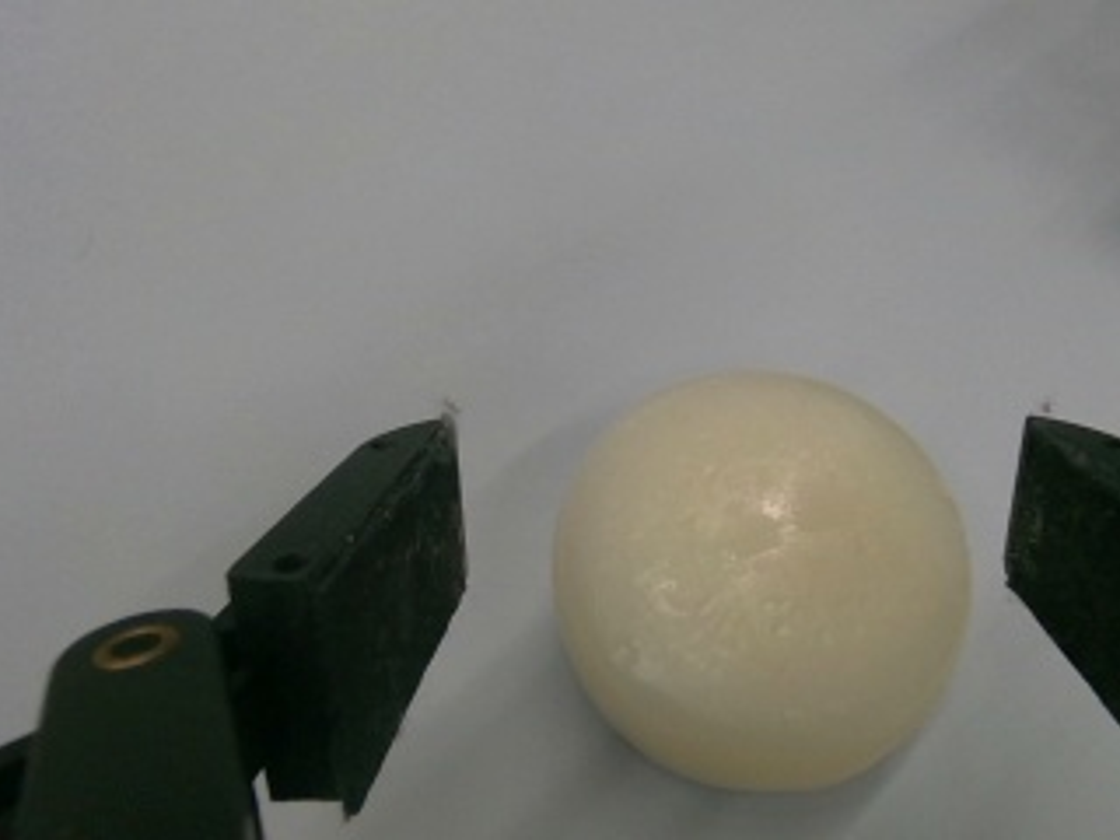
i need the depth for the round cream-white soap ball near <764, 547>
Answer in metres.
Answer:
~0.113 metres
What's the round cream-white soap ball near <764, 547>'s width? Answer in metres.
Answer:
~0.063 metres
